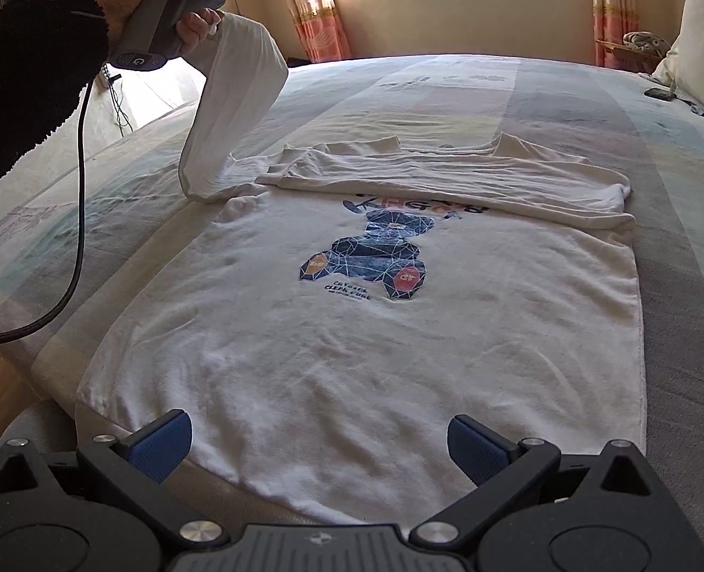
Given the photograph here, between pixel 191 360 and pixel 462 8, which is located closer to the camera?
pixel 191 360

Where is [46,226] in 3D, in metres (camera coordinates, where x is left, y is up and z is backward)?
(0.613, 0.137, -0.637)

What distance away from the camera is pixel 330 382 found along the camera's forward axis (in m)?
0.24

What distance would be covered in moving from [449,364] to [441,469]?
70 mm

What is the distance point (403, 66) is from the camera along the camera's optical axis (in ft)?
3.77

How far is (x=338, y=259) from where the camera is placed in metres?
0.34

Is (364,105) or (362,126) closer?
(362,126)

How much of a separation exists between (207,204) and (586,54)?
242.4cm

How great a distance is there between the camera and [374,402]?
0.22 m

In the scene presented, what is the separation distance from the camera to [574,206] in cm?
33.7

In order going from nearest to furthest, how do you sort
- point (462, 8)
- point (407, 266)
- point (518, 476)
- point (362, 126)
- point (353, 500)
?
point (518, 476), point (353, 500), point (407, 266), point (362, 126), point (462, 8)

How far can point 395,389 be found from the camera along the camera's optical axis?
0.740ft

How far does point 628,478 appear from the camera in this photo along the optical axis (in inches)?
2.63

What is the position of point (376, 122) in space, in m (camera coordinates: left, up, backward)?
(-0.044, 0.277, -0.640)

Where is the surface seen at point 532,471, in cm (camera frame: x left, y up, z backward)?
(-3.9, -3.8, -7.3)

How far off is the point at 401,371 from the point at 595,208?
0.25 meters

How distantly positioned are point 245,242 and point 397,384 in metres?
0.23

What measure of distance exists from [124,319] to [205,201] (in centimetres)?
21.4

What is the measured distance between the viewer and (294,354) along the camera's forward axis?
25.8 centimetres

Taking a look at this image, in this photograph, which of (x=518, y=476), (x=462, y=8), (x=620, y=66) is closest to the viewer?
(x=518, y=476)

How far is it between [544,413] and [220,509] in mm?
184

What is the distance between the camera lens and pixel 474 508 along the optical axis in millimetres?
61

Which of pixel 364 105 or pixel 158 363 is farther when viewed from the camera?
pixel 364 105
